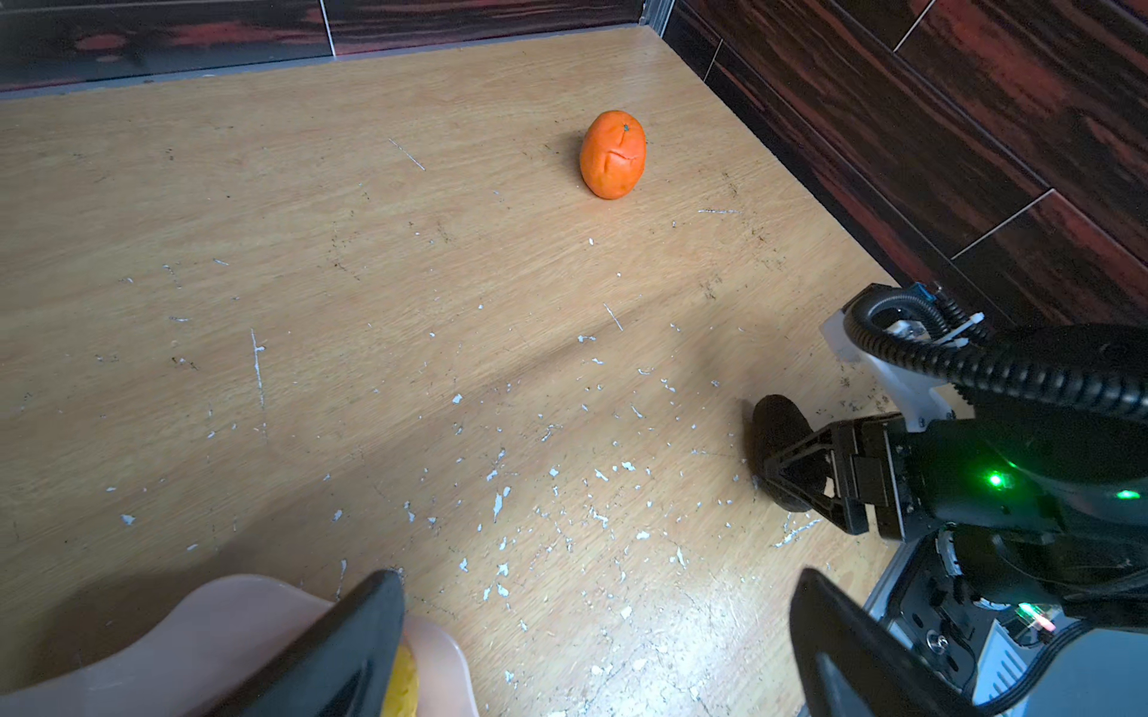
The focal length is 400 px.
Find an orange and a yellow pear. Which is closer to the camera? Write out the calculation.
Orange: at (613, 155), depth ≈ 40.1 cm
Yellow pear: at (403, 682), depth ≈ 17.0 cm
Depths: 17.0 < 40.1
Answer: yellow pear
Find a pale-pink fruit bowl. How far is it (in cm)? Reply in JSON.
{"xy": [211, 627], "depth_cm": 17.7}
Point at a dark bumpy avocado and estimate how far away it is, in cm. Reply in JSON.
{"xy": [777, 441], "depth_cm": 33.2}
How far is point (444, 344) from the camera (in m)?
0.327
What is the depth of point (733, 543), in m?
0.320
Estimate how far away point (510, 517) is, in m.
0.285
